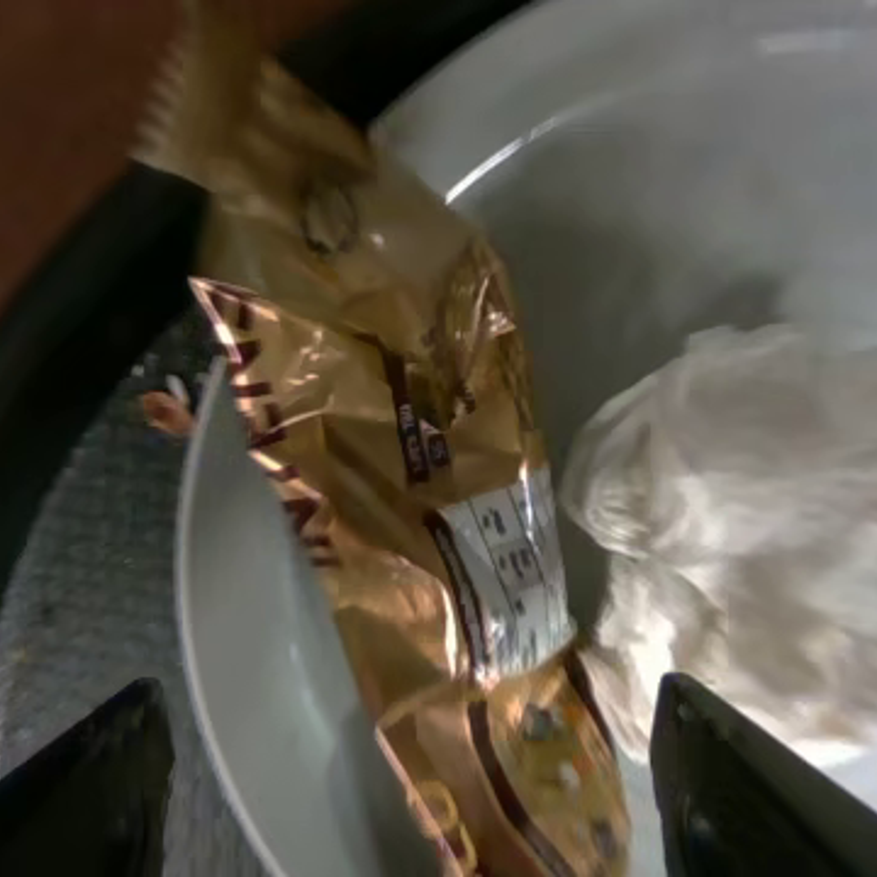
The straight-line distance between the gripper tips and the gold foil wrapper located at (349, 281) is 5 centimeters.
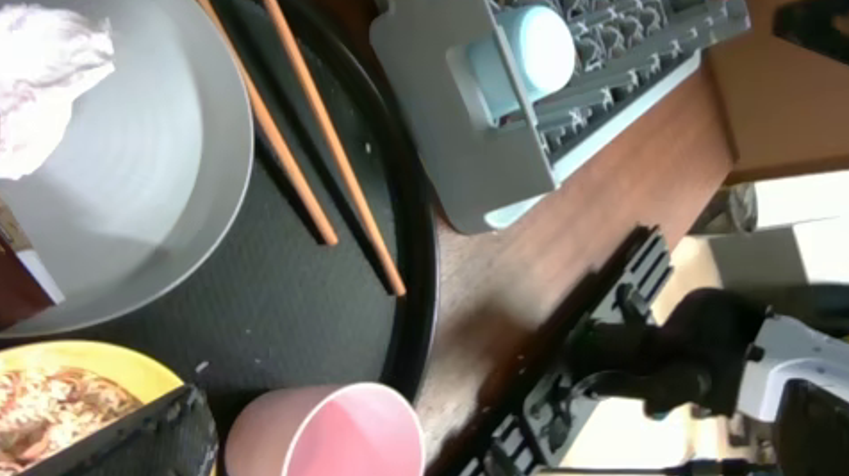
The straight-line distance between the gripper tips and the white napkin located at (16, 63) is 24 centimeters.
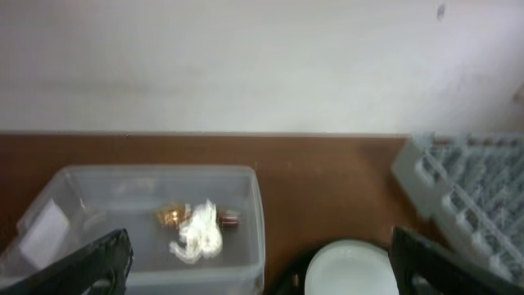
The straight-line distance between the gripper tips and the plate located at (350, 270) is 41 centimeters.
